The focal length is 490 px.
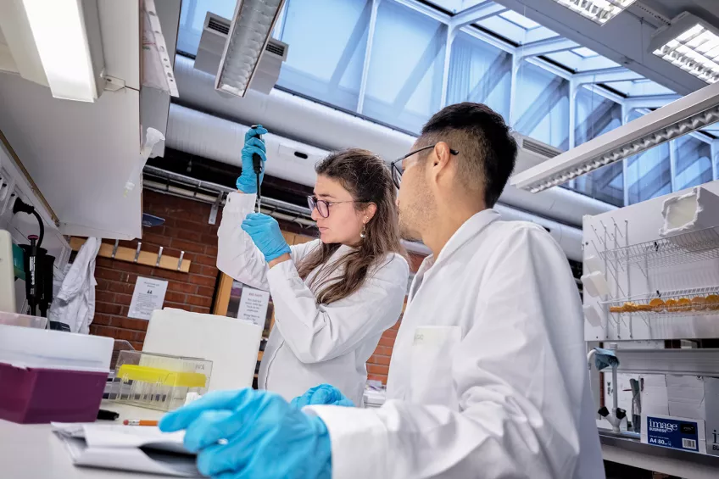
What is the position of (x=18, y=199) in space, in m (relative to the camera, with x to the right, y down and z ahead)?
(-1.54, -0.18, 2.21)

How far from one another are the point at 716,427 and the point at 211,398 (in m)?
2.38

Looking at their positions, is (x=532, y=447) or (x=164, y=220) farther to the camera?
(x=164, y=220)

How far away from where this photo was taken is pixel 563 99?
17.5 ft

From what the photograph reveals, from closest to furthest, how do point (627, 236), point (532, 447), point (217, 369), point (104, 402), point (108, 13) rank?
point (532, 447) < point (108, 13) < point (104, 402) < point (217, 369) < point (627, 236)

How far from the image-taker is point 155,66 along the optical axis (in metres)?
1.36

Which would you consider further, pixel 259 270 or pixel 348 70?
pixel 348 70

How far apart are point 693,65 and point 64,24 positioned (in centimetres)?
347

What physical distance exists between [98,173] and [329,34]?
9.17 feet

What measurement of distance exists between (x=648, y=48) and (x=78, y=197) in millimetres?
3431

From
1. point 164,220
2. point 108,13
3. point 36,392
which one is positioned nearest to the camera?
point 36,392

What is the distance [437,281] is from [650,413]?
199 cm

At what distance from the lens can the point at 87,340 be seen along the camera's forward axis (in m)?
1.04

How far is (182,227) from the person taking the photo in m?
4.50

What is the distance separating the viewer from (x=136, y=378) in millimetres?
1267

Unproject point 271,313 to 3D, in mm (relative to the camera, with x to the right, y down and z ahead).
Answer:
(-843, 708, 4699)

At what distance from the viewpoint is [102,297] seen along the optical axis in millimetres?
4172

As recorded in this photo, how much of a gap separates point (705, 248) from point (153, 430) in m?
2.59

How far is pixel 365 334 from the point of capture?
1.47 meters

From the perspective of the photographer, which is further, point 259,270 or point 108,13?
point 259,270

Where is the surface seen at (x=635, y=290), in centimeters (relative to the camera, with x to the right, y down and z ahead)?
(155, 29, 274)

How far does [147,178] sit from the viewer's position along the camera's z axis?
4148mm

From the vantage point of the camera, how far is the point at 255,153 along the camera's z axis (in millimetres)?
1945
